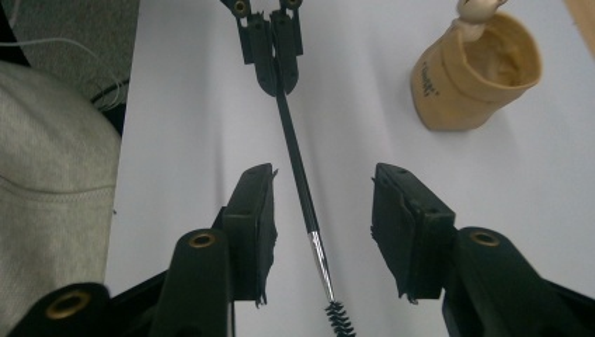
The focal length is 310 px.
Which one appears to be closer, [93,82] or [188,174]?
[188,174]

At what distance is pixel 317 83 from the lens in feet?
0.957

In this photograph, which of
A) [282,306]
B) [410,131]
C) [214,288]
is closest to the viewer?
[214,288]

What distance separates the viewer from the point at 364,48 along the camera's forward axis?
0.314 meters

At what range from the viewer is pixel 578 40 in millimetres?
358

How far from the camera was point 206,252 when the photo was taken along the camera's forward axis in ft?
0.214

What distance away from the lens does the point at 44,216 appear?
0.788ft

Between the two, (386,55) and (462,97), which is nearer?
(462,97)

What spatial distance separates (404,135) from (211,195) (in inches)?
7.11

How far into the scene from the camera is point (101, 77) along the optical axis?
103.9cm

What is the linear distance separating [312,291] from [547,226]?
0.716 ft

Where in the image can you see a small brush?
(298, 164)

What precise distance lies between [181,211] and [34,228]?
11.3 centimetres

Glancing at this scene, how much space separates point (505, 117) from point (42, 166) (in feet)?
1.419

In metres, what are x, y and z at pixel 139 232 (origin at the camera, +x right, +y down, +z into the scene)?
(-0.117, 0.048, 0.226)

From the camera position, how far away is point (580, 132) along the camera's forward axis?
309 millimetres

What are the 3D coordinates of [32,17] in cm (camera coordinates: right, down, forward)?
(-94.2, -53.8, 108.4)

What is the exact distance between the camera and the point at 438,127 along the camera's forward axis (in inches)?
10.98
